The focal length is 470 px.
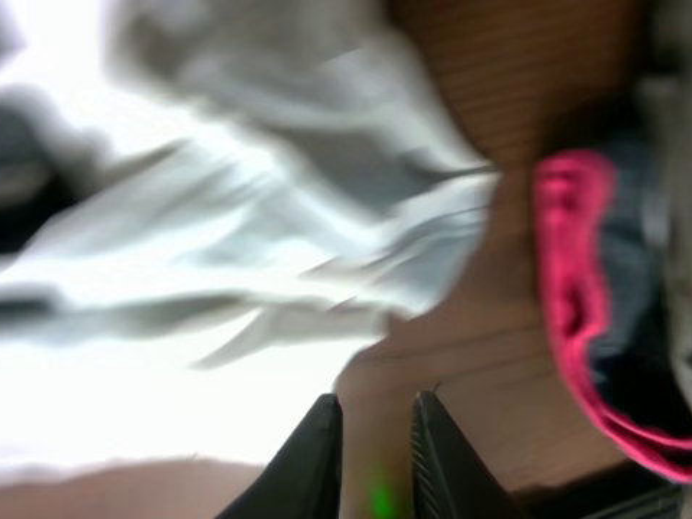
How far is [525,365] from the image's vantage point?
239 millimetres

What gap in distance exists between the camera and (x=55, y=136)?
0.148 metres

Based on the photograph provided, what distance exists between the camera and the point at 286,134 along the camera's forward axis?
162 millimetres

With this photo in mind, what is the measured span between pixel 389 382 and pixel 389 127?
12.1 centimetres

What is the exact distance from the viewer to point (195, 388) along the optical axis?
0.202 meters

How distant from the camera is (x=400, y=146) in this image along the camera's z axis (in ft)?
0.562

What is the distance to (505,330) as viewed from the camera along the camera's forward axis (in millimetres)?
225

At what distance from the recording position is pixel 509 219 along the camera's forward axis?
0.197m

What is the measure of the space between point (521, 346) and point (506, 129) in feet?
0.370

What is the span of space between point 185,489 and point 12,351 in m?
0.101

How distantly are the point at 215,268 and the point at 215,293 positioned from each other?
1.2cm

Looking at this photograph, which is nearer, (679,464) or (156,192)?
(156,192)

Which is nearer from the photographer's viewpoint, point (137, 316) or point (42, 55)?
point (42, 55)

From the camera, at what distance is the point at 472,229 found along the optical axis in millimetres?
190

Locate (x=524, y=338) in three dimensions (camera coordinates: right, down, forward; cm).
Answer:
(9.0, 4.0, 23.0)

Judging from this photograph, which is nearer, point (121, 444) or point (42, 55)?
point (42, 55)

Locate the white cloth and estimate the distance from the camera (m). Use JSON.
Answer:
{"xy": [209, 260], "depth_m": 0.171}

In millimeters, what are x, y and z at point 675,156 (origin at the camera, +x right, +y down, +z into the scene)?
(113, -35, 151)
